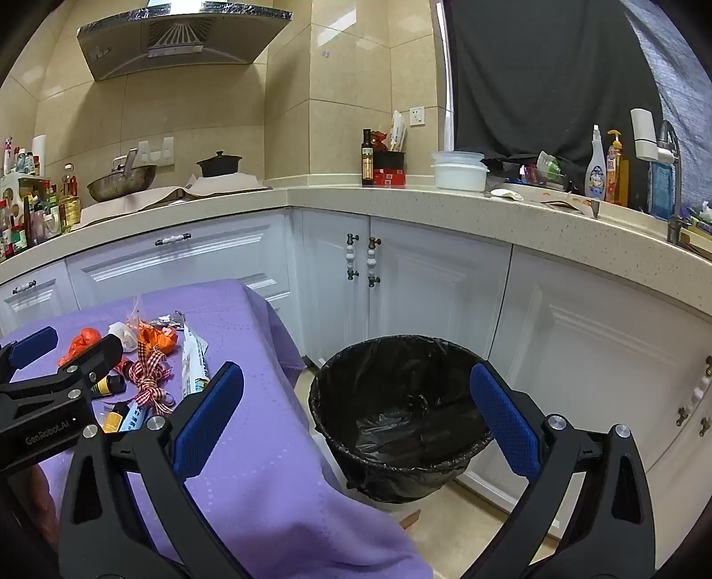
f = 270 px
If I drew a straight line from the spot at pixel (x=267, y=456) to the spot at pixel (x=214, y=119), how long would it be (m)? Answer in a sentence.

The distance separating the spot at pixel (x=267, y=456) and the spot at pixel (x=214, y=119) is roughly 1.452 m.

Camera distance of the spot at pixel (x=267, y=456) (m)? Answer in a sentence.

The depth of the spot at pixel (x=267, y=456) is 0.179 m.

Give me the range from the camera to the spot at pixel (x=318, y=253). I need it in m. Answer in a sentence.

The spot at pixel (x=318, y=253) lies at roughly 0.837 m from the camera.

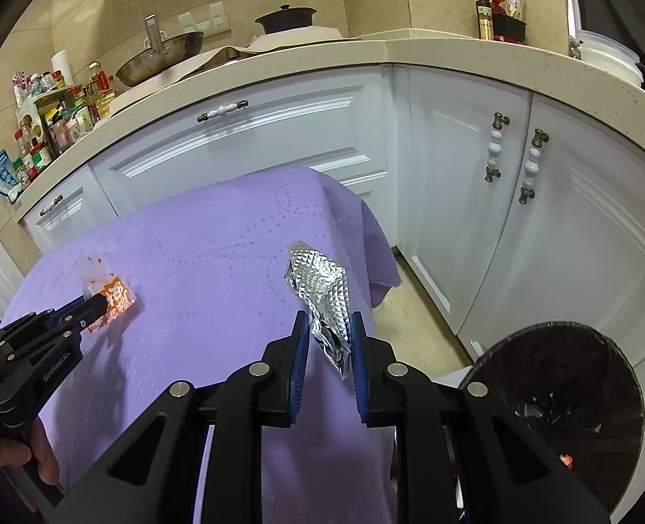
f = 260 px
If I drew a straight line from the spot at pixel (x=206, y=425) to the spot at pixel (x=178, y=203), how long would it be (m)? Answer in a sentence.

The distance separating the spot at pixel (x=206, y=425) and the spot at pixel (x=178, y=203) is roughly 0.333 m.

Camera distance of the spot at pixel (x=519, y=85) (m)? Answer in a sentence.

The depth of the spot at pixel (x=519, y=85) is 0.205 m.

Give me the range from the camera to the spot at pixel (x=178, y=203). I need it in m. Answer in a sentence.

The spot at pixel (x=178, y=203) lies at roughly 0.321 m from the camera.

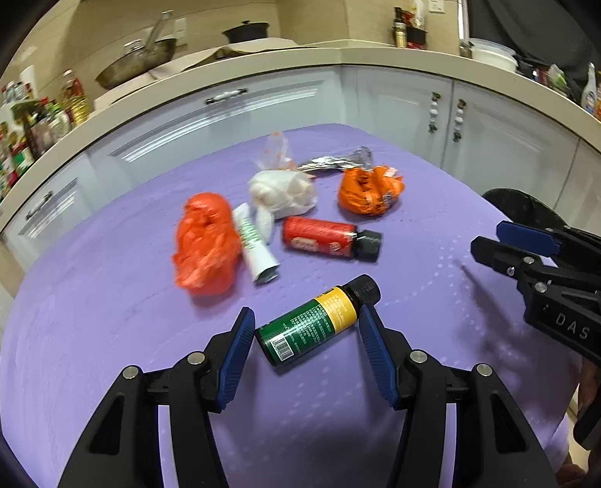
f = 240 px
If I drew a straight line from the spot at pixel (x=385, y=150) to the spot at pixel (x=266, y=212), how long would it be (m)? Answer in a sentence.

The distance separating the spot at pixel (x=385, y=150) and the spot at pixel (x=266, y=212) is roughly 0.211 m.

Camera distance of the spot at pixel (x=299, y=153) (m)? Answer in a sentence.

The depth of the spot at pixel (x=299, y=153) is 0.305 m.

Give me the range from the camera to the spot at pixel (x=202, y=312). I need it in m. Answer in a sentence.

The spot at pixel (x=202, y=312) lies at roughly 0.149 m from the camera.

